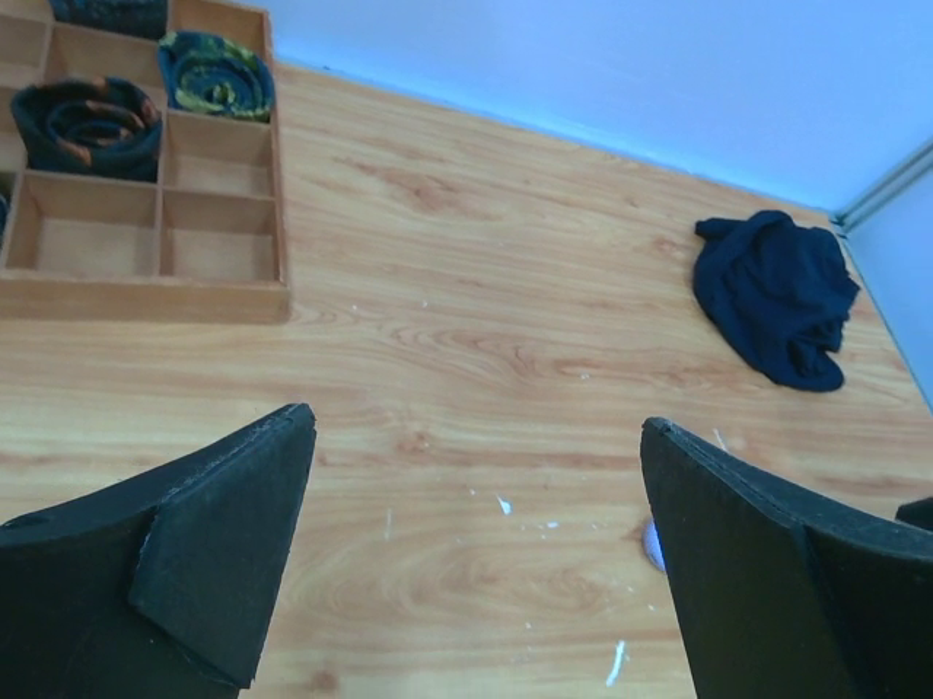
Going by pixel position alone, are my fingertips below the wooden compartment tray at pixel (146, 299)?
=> Yes
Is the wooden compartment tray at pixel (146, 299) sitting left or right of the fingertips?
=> Left
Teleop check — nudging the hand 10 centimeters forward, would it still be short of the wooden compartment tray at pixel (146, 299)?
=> Yes
